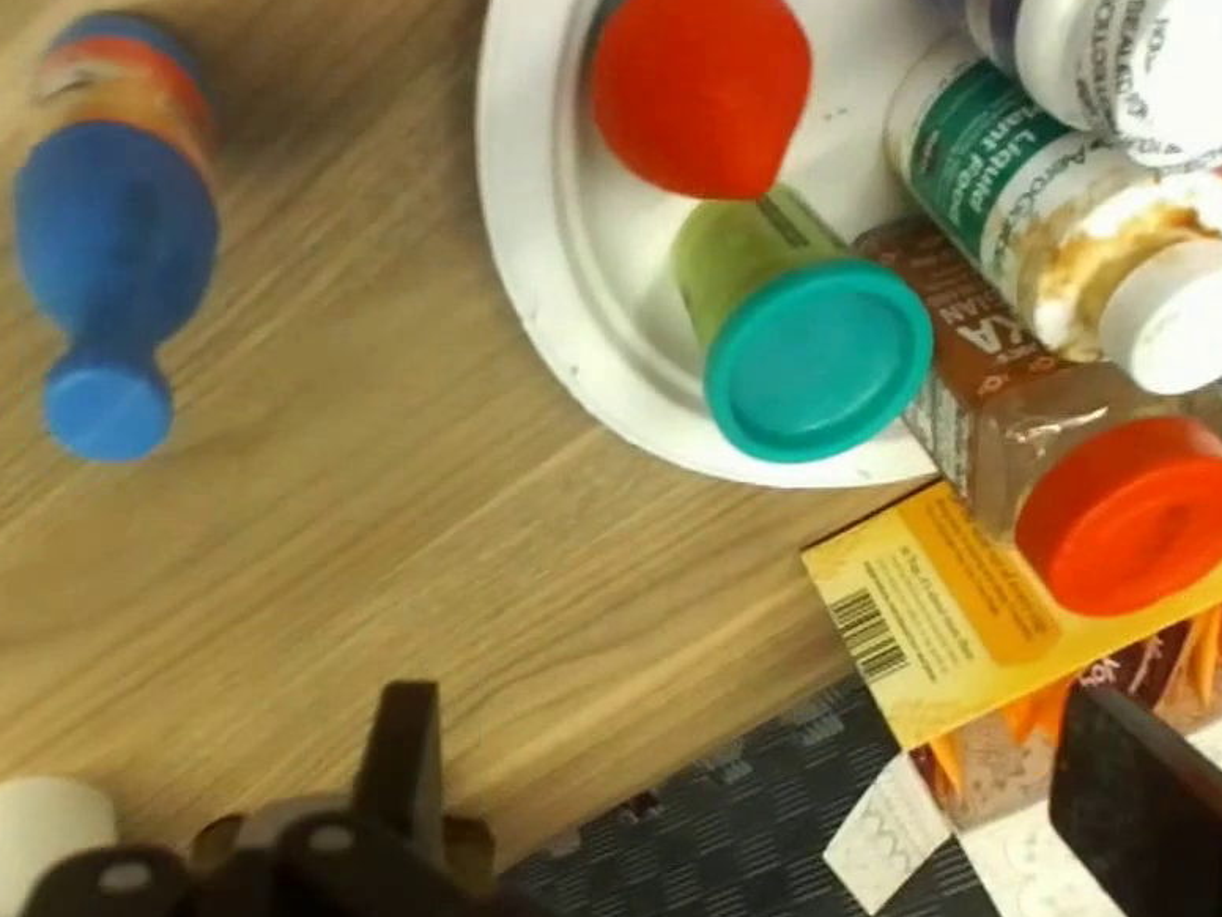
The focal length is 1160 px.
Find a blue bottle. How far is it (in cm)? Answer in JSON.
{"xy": [112, 193], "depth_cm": 18.2}
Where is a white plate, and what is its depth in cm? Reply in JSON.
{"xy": [581, 224], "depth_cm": 26.9}
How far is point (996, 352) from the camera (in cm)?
25.0
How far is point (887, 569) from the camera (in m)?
0.359
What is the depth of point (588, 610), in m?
0.381
